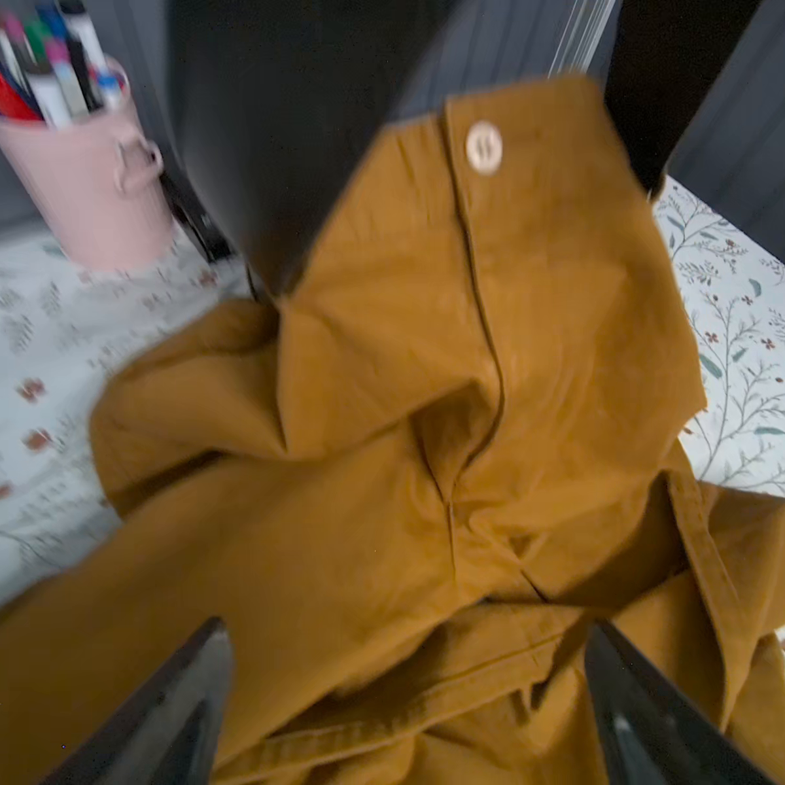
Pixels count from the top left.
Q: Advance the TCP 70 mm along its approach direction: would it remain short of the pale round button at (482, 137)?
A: Yes
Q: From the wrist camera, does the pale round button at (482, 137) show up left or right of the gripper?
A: Right
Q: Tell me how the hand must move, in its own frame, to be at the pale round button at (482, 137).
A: Right 25 mm, up 93 mm, forward 104 mm
